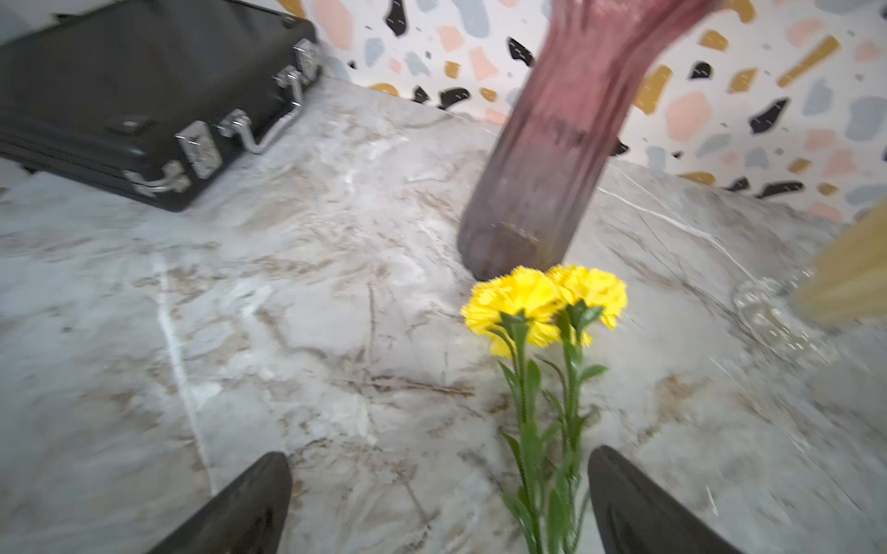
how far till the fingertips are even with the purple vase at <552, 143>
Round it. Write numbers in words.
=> Sixteen centimetres
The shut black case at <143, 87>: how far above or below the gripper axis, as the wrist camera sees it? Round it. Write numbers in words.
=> Eleven centimetres up
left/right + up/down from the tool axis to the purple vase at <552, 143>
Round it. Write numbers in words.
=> Seven centimetres to the right, then eight centimetres up
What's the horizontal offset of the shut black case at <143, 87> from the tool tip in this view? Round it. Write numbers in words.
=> Twenty-six centimetres to the left
